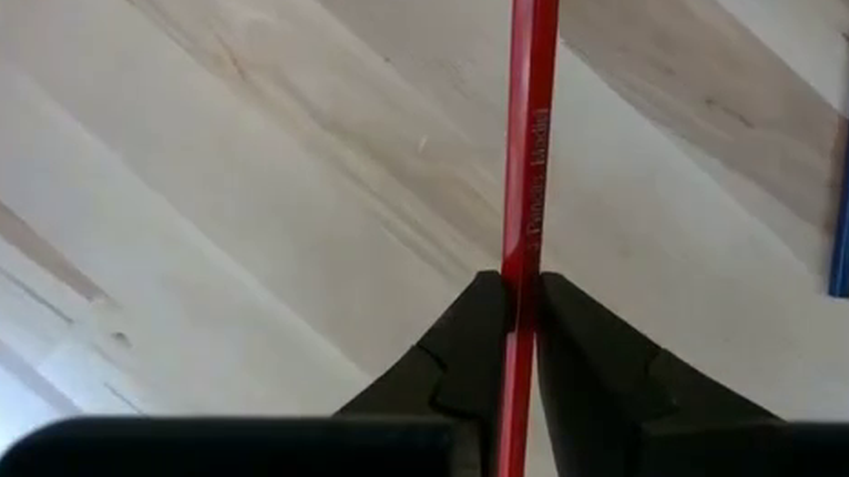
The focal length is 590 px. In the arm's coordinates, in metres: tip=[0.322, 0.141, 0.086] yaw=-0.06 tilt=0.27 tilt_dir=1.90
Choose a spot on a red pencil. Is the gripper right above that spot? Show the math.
Red pencil: pixel (525, 177)
Going straight down, the gripper lands at: (535, 226)
Gap right in the picture ≈ -0.001 m
Gap up in the picture ≈ 0.024 m
Picture right, in the arm's axes = (cos(yaw), sin(yaw)) = (cos(-0.06), sin(-0.06)) = (0.998, -0.060)
Picture up, in the arm's axes = (-sin(yaw), cos(yaw)) = (0.060, 0.998)
Move = gap right * picture right + gap up * picture up = -0.001 * (0.998, -0.060) + 0.024 * (0.060, 0.998) = (0.000, 0.024) m
New position = tip + move = (0.322, 0.141) + (0.000, 0.024) = (0.322, 0.165) m
Distance to move = sqrt(0.000^2 + 0.024^2) = 0.024 m
Lined up (within 0.02 m)? 0.024 >= 0.02, so no
